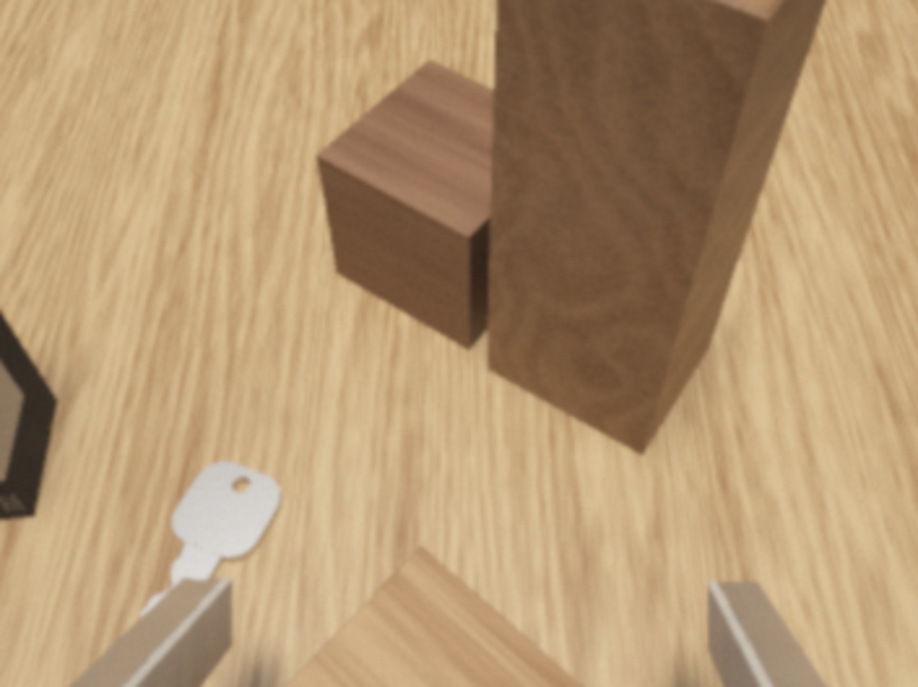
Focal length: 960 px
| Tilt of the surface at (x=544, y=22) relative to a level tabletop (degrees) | 90 |
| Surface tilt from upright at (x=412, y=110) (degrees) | 90 |
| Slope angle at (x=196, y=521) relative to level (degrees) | 0 |
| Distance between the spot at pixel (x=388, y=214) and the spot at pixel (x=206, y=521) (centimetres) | 7.6 |
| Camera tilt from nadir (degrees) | 35 |
